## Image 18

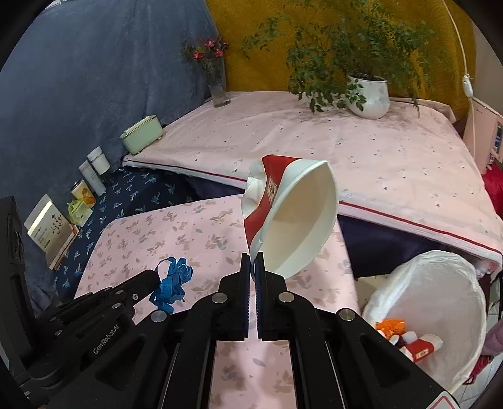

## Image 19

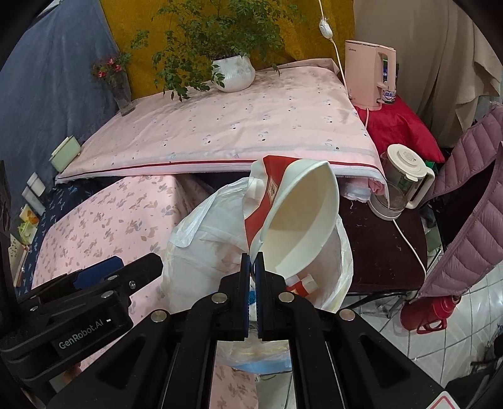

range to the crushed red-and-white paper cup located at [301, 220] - 14.9cm
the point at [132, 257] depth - 28.2cm
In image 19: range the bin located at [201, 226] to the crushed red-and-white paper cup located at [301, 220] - 18.4cm
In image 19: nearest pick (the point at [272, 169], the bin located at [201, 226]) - the point at [272, 169]
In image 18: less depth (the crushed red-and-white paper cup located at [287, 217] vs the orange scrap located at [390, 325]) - the crushed red-and-white paper cup
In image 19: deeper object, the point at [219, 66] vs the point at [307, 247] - the point at [219, 66]
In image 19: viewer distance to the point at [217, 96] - 60.3cm
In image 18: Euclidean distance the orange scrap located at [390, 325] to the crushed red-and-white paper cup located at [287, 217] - 21.3cm
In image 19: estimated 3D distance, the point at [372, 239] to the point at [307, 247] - 47.0cm
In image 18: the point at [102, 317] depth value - 7.0cm
